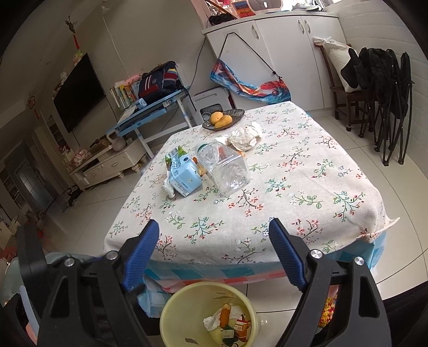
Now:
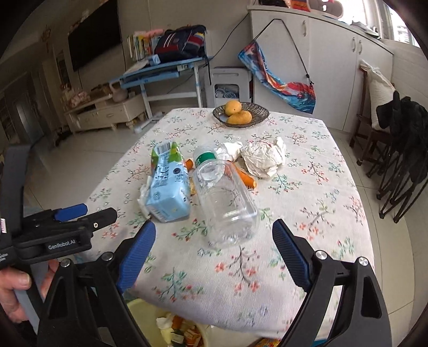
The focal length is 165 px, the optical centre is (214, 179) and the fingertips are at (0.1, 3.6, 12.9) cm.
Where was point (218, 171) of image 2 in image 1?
[215, 156]
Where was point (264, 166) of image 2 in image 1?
[246, 141]
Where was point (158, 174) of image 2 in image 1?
[173, 165]
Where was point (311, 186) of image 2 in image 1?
[286, 142]
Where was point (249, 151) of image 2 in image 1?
[232, 135]
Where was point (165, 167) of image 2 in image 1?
[177, 161]
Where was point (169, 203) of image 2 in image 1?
[185, 174]
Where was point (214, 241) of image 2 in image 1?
[223, 192]
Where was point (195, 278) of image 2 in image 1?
[216, 217]
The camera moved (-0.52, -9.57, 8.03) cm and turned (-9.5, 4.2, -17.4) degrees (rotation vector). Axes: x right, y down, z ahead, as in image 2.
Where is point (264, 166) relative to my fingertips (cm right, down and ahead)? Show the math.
Same point in image 1: (246, 141)
Lens distortion: small
Corrected for the turn = (246, 141) rotated by (9.5, -4.2, 17.4) degrees = (249, 122)
Shift in y = 122 − 166 = -44 px
Pixels from centre = 122 − 179 = -57 px
Depth = (focal length × move down − pixels from centre × move ahead) ÷ shift = (165 × (-9.57) − (-57) × 8.03) ÷ (-44) = (-1579.05 − (-457.71)) ÷ (-44) = -1121.34 ÷ (-44) = 25.5 cm
Right of the camera ≈ 8.0 cm
Down from the camera ≈ -2.0 cm
Offset = (right, down, depth) − fingertips = (8.0, -2.0, 25.5) − (0.1, 3.6, 12.9) = (7.9, -5.6, 12.6) cm
Would the fingertips close on that exact spot? no
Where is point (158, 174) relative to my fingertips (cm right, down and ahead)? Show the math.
Same point in image 1: (173, 165)
Lens distortion: small
Corrected for the turn = (173, 165) rotated by (9.5, -4.2, 17.4) degrees = (169, 122)
Shift in y = 122 − 174 = -52 px
Pixels from centre = 122 − 179 = -57 px
Depth = (focal length × move down − pixels from centre × move ahead) ÷ shift = (165 × (-9.57) − (-57) × 8.03) ÷ (-52) = (-1579.05 − (-457.71)) ÷ (-52) = -1121.34 ÷ (-52) = 21.6 cm
Right of the camera ≈ -7.6 cm
Down from the camera ≈ -0.6 cm
Offset = (right, down, depth) − fingertips = (-7.6, -0.6, 21.6) − (0.1, 3.6, 12.9) = (-7.7, -4.2, 8.7) cm
Would the fingertips close on that exact spot? no
